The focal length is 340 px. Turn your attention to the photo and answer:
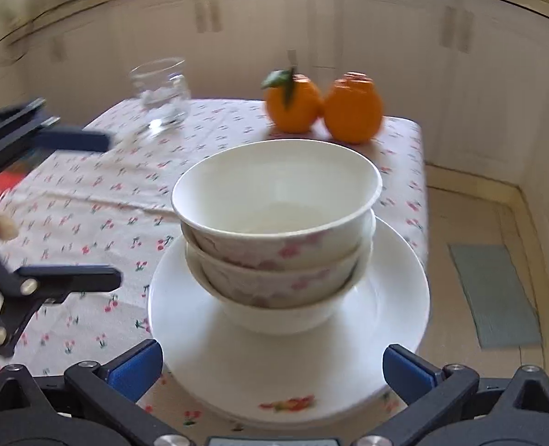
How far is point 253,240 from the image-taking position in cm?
14.0

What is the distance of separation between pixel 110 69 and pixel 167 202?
130.7cm

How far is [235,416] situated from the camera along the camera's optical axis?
147 mm

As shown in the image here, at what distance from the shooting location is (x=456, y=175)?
1161mm

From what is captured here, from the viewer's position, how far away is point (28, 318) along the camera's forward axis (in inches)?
4.88

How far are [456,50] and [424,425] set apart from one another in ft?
3.779

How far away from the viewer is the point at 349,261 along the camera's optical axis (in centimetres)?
15.7

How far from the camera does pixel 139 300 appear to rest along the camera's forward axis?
260mm

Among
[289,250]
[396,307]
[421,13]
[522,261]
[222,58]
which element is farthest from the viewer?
[222,58]

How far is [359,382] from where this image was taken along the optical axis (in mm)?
171

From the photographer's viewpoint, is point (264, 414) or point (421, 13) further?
point (421, 13)

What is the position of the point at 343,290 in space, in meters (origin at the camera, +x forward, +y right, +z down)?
(0.164, 0.034, 0.033)

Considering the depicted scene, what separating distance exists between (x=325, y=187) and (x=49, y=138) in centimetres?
18.6

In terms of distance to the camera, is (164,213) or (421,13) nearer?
(164,213)

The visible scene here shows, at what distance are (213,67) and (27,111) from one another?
3.699 ft

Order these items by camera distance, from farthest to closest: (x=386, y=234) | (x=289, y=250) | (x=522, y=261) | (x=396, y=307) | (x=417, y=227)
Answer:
(x=522, y=261) > (x=417, y=227) > (x=386, y=234) > (x=396, y=307) > (x=289, y=250)

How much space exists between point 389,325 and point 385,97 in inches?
41.73

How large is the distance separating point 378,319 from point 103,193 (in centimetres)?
34.0

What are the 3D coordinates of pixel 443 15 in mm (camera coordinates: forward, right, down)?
(818, 508, -656)

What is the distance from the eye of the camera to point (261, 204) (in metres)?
0.220

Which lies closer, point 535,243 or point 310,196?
point 310,196

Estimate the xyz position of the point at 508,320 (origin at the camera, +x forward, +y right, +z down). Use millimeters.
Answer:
(785, 673, 255)

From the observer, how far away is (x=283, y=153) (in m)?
0.221
